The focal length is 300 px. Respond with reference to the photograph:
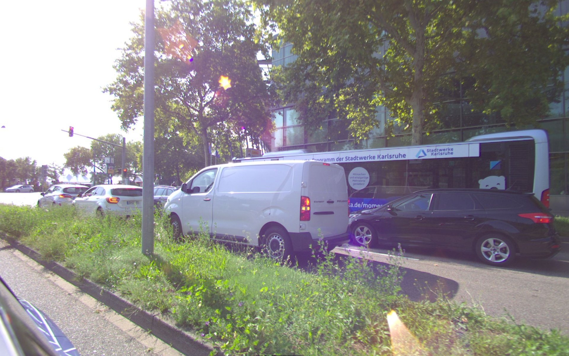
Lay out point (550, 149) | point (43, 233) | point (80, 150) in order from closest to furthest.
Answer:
point (43, 233) → point (550, 149) → point (80, 150)

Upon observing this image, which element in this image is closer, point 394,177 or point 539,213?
point 539,213

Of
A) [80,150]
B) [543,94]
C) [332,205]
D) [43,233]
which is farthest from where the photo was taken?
[80,150]

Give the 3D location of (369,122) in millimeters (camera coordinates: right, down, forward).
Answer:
(5670, -3371, 18745)

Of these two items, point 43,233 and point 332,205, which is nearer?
point 332,205

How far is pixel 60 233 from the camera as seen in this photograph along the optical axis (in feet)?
20.3

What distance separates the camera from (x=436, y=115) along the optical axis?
17880 mm

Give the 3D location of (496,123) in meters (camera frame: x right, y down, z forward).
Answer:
(13.98, -3.34, 19.08)

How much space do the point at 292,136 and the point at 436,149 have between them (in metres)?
26.9

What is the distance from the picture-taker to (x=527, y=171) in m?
7.64

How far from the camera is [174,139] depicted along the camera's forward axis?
51481 millimetres

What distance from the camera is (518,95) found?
10.2 meters

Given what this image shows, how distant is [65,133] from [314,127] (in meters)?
19.9

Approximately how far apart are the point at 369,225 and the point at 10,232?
26.3 feet

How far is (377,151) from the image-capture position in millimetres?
9941

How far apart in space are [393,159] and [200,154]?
163ft

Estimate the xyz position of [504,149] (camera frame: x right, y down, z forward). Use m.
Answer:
(5.94, -0.69, 7.83)

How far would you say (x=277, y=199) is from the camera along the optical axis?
524 cm

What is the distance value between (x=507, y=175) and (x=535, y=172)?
72.2 inches

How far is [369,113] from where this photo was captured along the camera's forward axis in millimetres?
18741

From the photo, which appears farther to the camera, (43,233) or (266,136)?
(266,136)

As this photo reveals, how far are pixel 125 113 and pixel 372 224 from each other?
755 inches

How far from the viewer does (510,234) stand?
5.66 m
